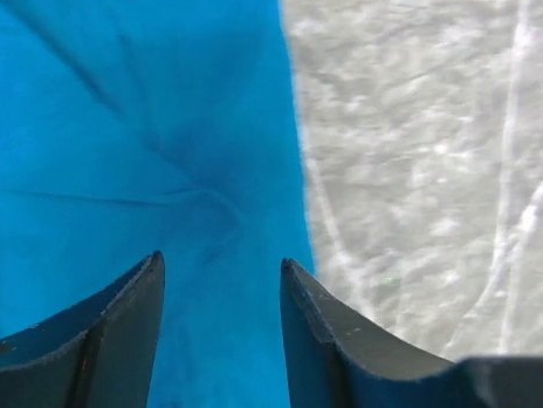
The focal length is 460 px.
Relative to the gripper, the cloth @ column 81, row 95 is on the left.
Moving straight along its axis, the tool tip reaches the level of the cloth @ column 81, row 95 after 71 mm.
